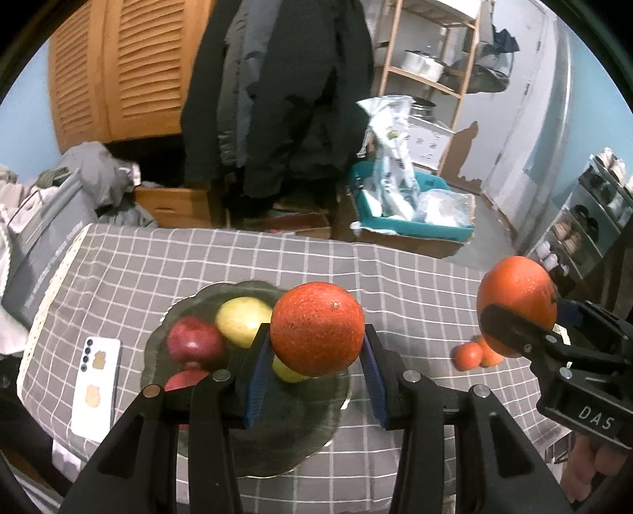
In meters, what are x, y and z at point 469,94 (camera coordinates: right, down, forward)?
(1.041, -1.166, 1.075)

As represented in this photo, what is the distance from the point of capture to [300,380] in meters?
0.248

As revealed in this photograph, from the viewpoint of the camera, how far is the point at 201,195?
723 mm

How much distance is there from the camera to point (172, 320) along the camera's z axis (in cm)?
26.0

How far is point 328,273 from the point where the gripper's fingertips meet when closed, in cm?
25.4

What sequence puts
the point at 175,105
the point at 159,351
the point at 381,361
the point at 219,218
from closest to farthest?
the point at 381,361, the point at 159,351, the point at 175,105, the point at 219,218

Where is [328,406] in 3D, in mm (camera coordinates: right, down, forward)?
(16, 163, 250)

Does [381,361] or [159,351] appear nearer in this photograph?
[381,361]

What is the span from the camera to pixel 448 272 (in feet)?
1.375

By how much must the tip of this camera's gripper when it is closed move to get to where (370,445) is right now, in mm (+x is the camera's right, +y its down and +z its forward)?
(62, 161, 78)

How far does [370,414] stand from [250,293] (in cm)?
20.9

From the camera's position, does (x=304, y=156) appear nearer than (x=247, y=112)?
No

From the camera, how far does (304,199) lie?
3.059 ft

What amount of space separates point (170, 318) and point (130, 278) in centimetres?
15.3

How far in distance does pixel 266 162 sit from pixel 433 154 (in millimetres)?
587

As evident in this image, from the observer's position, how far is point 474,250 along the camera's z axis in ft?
3.718

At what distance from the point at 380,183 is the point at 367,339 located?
57.2 cm

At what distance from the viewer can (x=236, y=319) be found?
258 mm

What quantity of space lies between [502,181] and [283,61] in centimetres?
188.9

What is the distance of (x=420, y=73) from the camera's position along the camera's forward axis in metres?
0.556

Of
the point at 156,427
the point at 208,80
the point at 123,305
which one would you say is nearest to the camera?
the point at 156,427

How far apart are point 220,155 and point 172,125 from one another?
21.7 cm

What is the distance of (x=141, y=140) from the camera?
66.7cm

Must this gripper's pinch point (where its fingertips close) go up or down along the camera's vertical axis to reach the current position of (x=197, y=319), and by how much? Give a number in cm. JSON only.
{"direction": "down", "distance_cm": 2.7}

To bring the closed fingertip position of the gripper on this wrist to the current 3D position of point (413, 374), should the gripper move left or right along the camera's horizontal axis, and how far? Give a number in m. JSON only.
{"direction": "right", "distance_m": 0.035}

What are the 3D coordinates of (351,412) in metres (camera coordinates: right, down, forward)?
(0.041, 0.166, 0.239)
